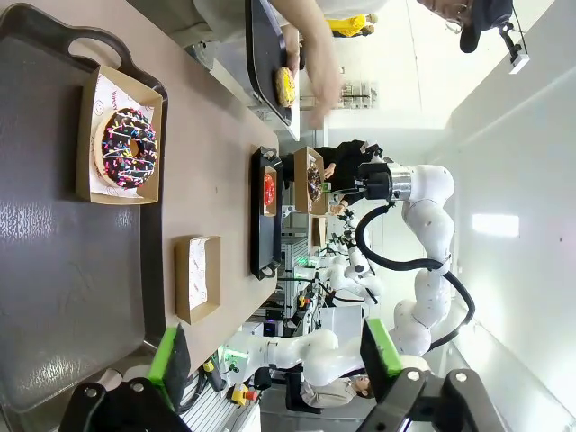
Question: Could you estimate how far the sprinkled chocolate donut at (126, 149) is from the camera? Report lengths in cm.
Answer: roughly 32.5 cm

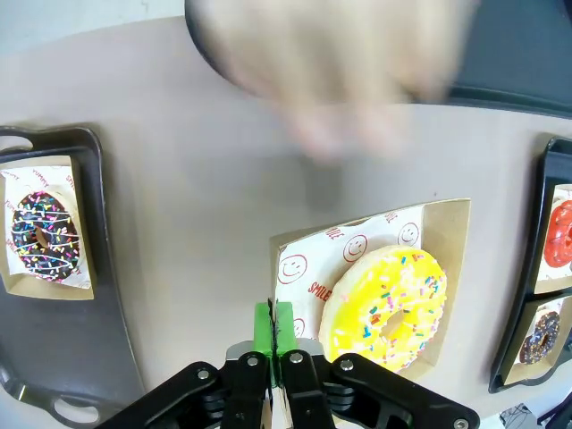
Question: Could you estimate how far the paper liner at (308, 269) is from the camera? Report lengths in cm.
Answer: roughly 15.3 cm

